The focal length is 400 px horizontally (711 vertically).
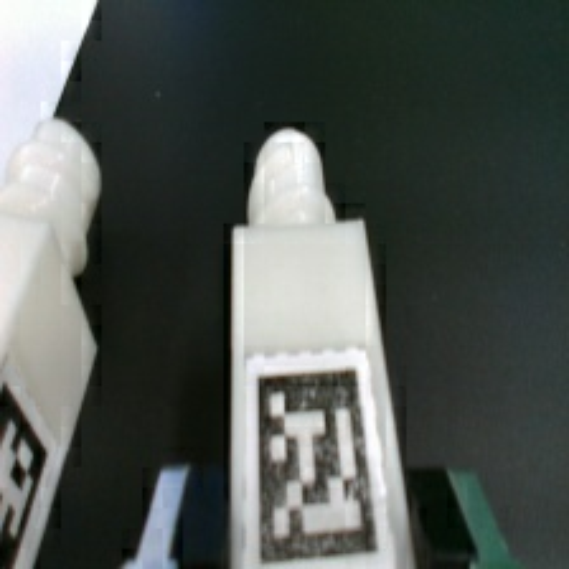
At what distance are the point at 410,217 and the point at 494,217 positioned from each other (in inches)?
1.05

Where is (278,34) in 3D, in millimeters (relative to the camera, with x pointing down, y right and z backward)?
(-58, -4, -168)

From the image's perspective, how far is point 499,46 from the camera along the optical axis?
0.162 meters

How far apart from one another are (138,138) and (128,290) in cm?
4.0

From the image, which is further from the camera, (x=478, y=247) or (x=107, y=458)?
(x=478, y=247)

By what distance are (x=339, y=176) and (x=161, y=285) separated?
61mm

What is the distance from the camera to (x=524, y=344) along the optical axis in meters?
0.112

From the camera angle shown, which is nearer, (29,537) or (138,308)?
(29,537)

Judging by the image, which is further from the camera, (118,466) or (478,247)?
(478,247)

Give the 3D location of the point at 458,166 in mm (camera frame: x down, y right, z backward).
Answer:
(-22, 58, -138)

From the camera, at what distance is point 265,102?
0.498 feet

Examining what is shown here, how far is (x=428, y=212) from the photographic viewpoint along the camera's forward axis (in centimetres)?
13.0

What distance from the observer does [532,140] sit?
0.142 meters

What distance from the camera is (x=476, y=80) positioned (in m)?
0.155

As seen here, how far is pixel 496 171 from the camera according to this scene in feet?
0.449

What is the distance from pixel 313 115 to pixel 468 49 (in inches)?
2.62

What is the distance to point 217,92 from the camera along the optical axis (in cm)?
15.4

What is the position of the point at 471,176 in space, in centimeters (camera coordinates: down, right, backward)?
(-2.0, 6.2, -13.6)

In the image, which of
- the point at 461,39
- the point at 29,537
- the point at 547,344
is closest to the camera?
the point at 29,537

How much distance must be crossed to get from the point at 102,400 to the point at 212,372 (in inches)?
1.14

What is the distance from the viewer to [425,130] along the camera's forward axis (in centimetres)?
14.4

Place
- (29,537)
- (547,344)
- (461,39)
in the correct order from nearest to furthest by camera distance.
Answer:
(29,537), (547,344), (461,39)
